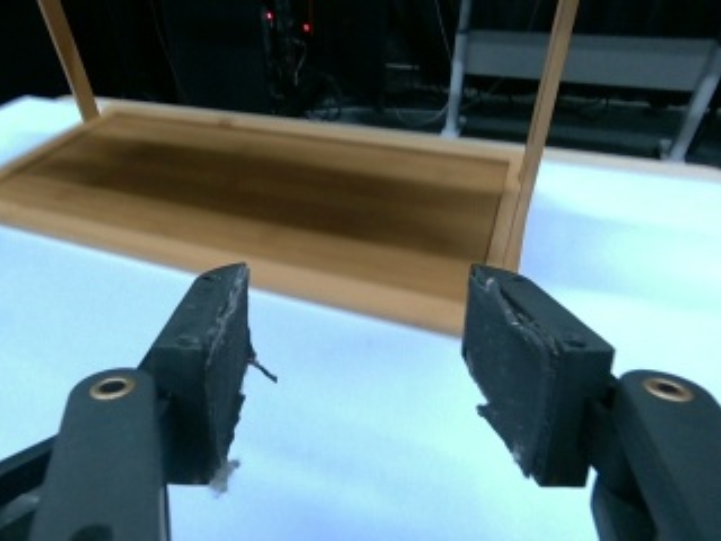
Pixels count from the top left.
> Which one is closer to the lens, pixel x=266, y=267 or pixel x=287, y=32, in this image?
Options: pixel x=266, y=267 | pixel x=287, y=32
pixel x=266, y=267
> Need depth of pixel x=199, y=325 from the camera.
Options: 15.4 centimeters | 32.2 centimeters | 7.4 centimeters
7.4 centimeters
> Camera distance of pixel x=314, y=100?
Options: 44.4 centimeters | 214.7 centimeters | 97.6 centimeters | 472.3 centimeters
214.7 centimeters
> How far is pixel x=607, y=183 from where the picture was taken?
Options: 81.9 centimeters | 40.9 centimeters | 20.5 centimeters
40.9 centimeters
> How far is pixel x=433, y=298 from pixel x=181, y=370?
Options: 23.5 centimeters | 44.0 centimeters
23.5 centimeters
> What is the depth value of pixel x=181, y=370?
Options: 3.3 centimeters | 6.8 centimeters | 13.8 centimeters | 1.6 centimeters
6.8 centimeters
